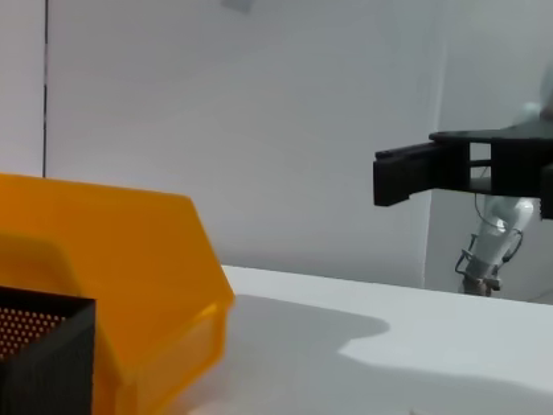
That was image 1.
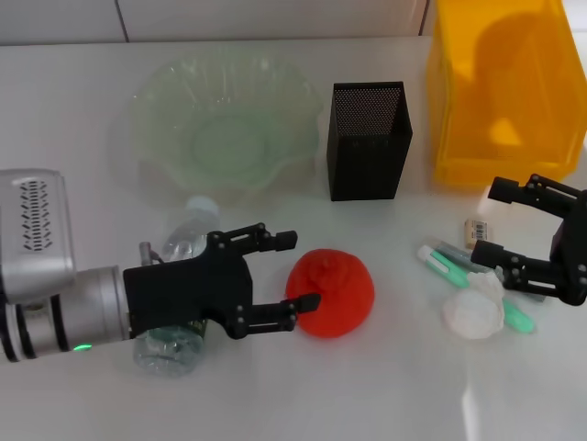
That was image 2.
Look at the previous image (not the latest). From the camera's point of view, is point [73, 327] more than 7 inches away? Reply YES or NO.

YES

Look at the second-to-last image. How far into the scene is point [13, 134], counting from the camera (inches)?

30.6 inches

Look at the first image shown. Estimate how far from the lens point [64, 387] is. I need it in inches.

11.8 inches

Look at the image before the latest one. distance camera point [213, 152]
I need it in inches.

32.3 inches

